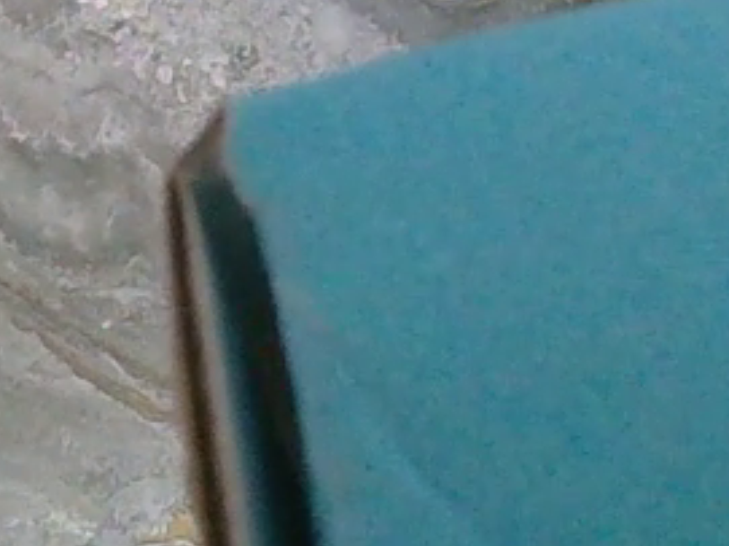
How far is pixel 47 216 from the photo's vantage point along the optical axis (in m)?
0.194

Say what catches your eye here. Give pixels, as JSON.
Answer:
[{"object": "teal wall", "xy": [727, 434]}]

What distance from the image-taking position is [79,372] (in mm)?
199

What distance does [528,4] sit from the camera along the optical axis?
289mm

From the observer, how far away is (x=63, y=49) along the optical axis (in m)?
0.196

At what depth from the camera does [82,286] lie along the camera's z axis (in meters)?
0.199

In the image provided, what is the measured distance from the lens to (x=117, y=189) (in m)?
0.204
